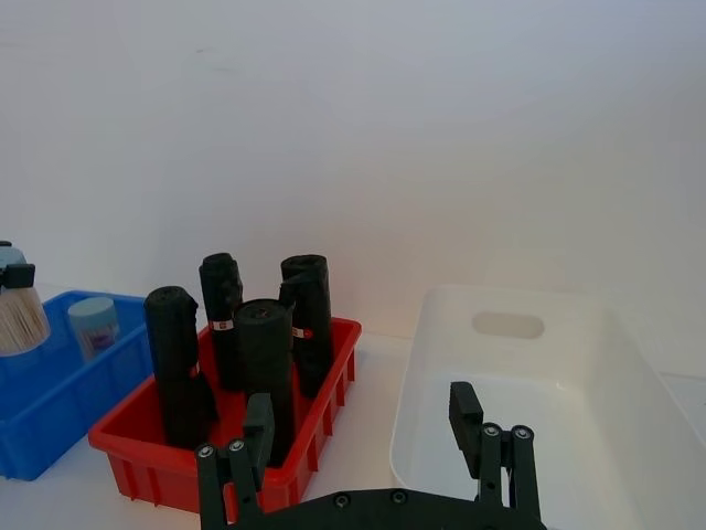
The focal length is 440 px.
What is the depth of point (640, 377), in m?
0.36
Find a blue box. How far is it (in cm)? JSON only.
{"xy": [55, 394], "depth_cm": 39.7}
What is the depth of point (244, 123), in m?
0.57
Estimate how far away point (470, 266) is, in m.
0.55
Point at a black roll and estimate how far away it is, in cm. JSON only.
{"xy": [305, 273], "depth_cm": 43.1}
